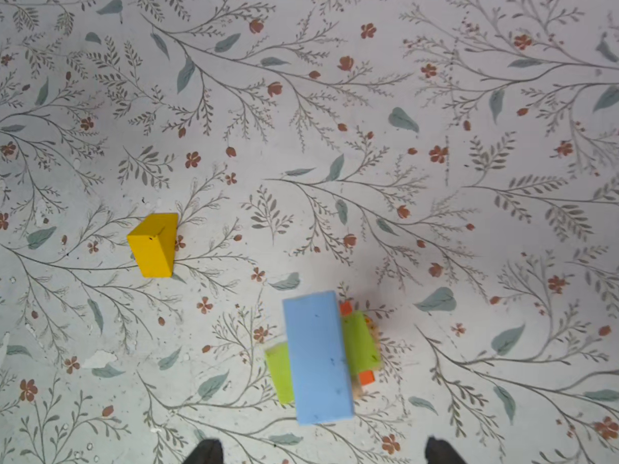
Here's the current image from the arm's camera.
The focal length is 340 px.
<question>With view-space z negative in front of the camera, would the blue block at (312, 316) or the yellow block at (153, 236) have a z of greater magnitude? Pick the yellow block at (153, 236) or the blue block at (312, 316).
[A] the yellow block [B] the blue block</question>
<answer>[A] the yellow block</answer>
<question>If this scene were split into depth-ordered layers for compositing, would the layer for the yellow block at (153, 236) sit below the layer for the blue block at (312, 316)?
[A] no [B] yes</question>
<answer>[B] yes</answer>
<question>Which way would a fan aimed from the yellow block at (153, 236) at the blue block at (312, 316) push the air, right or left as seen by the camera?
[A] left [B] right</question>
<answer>[B] right</answer>
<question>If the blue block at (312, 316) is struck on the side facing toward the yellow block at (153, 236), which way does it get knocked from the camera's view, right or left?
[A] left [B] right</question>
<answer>[B] right</answer>
